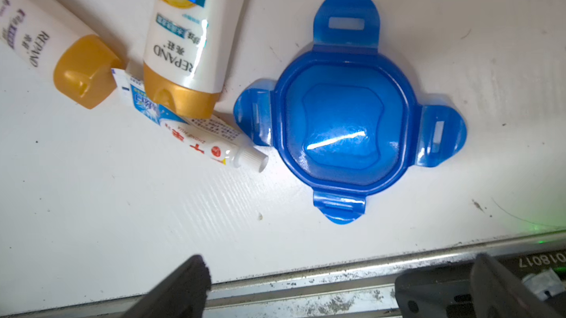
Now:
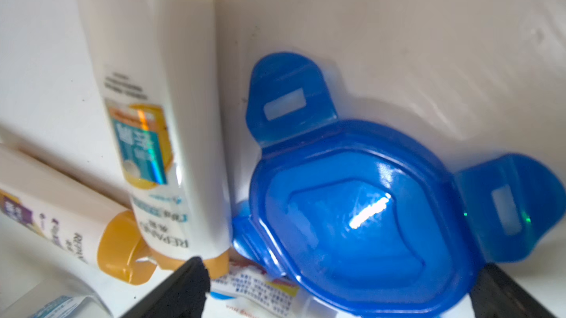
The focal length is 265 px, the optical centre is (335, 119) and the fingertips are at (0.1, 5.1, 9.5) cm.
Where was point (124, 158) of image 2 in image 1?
out of view
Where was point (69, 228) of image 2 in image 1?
[36, 24]
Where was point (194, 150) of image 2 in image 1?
out of view
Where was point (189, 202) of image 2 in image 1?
[211, 36]
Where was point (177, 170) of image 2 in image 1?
out of view
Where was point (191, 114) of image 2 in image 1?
out of view
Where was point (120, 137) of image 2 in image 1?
out of view
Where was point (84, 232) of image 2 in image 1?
[52, 34]
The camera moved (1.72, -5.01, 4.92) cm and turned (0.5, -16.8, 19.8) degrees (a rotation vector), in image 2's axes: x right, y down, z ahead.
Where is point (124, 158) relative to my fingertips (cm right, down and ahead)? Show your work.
In image 1: out of view, so can't triangulate
Depth by eye ≈ 9.1 cm
Right of the camera ≈ -7.3 cm
Down from the camera ≈ 1.2 cm
Offset = (right, down, depth) − fingertips = (-7.3, 1.2, 9.1) − (0.1, 5.1, 9.5) = (-7.4, -3.9, -0.4) cm
If I closed now, would that point be between the fingertips? no
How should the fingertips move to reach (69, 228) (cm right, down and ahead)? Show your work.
In image 1: (36, 24)
Lens distortion: small, but non-square pixels can throw off triangulation
Depth by eye ≈ 14.0 cm
Right of the camera ≈ -14.1 cm
Down from the camera ≈ 5.4 cm
Offset = (right, down, depth) − fingertips = (-14.1, 5.4, 14.0) − (0.1, 5.1, 9.5) = (-14.2, 0.3, 4.5) cm
If I closed now, would that point be between the fingertips? no
